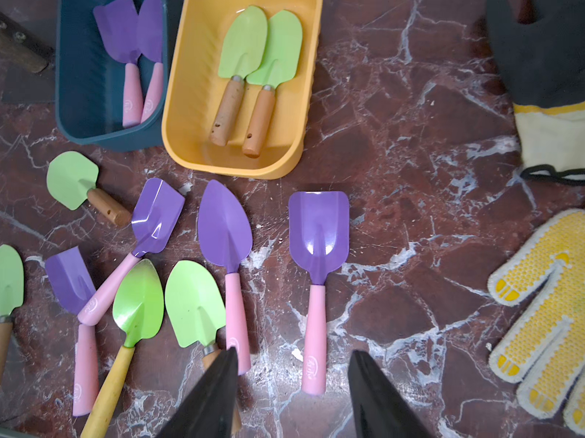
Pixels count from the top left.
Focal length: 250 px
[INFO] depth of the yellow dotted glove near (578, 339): 23.1 cm
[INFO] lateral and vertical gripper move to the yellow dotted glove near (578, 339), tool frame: 26.8 cm right, then 10.9 cm down
